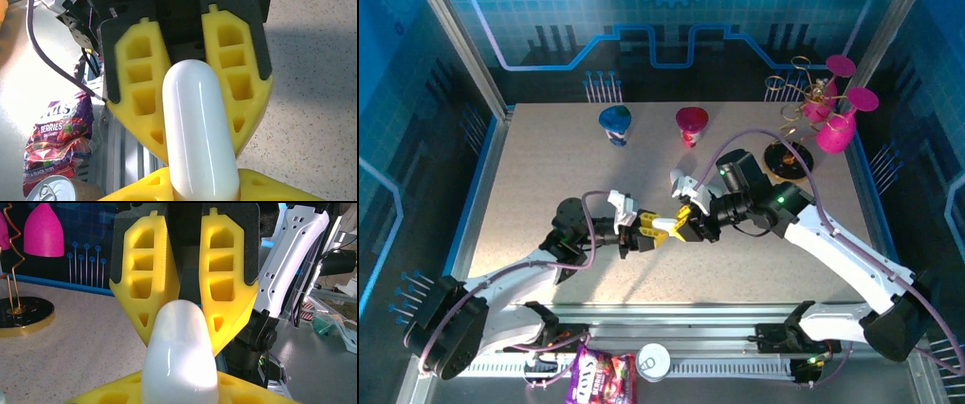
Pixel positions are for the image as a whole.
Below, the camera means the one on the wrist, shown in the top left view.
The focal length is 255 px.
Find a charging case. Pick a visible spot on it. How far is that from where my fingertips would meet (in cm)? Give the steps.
Where the fingertips would meet: at (208, 183), depth ≈ 9.3 cm
Charging case: at (197, 126), depth ≈ 8.0 cm
Forward = object depth − fingertip depth = 8.0 − 9.3 = -1.3 cm
Right of the fingertips ≈ -0.4 cm
Down from the fingertips ≈ -2.3 cm
Straight-line distance = √(forward² + right² + down²) = √((-1.3)² + (-0.4)² + (-2.3)²) = 2.7 cm
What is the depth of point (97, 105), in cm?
43.3
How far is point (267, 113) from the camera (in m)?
0.36
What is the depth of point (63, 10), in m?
0.34
